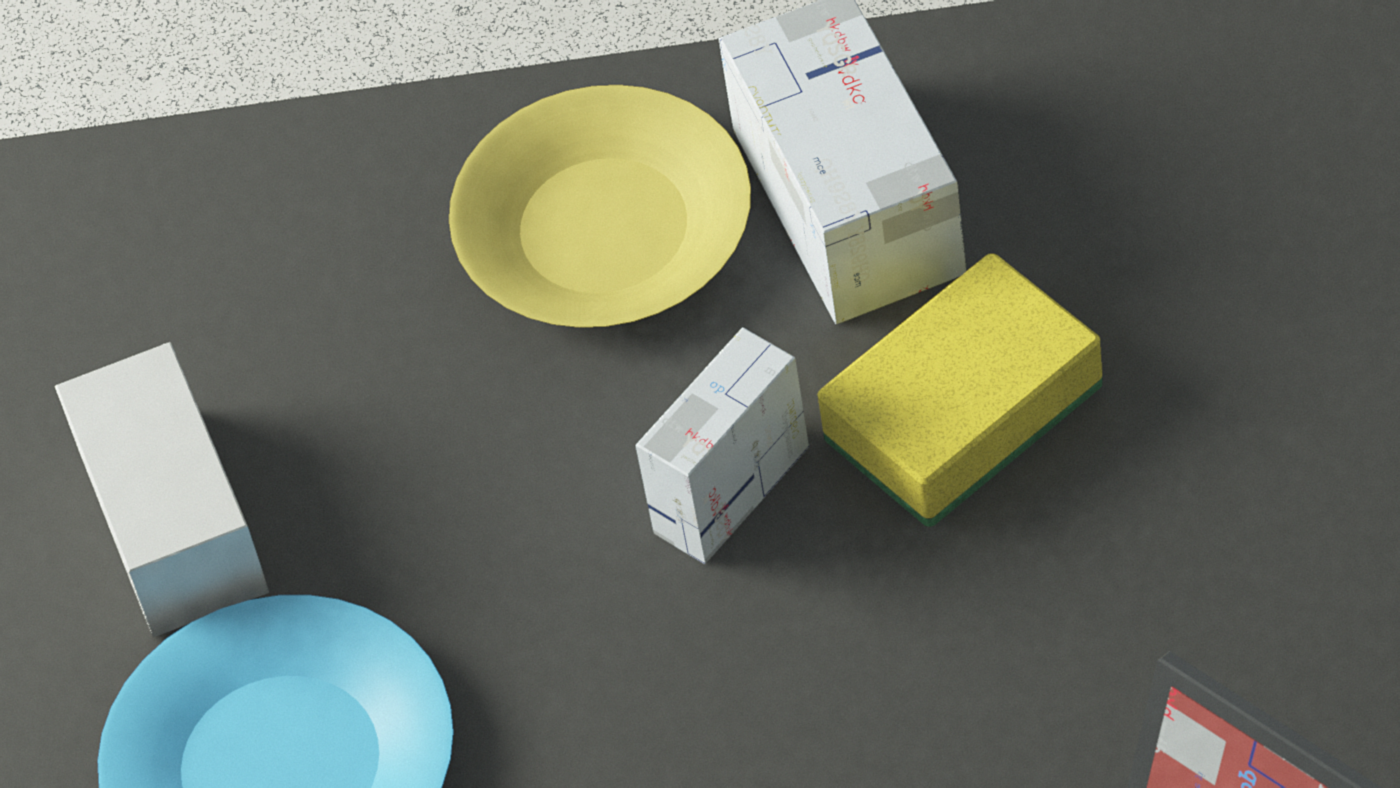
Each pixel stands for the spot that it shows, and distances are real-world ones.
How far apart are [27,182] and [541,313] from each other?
288 millimetres

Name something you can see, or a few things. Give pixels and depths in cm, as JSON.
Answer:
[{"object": "sponge", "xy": [960, 389], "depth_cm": 218.8}, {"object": "box", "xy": [844, 157], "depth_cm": 222.8}]

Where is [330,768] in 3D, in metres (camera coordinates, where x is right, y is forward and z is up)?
(-0.167, 2.147, -0.169)

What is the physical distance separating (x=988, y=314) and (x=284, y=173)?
375 millimetres

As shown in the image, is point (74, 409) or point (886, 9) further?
point (886, 9)

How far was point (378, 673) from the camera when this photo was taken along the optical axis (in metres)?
2.165

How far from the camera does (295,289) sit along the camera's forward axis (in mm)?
2311

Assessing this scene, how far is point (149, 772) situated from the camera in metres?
2.148

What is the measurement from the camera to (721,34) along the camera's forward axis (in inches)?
132.06

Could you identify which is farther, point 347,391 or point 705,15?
point 705,15

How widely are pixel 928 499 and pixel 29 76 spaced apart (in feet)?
4.549

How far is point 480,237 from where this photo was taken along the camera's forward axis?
7.541ft

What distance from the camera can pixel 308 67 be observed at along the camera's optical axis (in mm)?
3377

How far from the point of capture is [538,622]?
7.169 feet

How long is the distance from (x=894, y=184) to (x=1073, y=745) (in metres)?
0.283

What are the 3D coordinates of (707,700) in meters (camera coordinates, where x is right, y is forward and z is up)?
(0.003, 2.151, -0.139)

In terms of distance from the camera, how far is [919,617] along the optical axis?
216.5 centimetres

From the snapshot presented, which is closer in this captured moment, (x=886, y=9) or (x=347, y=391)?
(x=347, y=391)
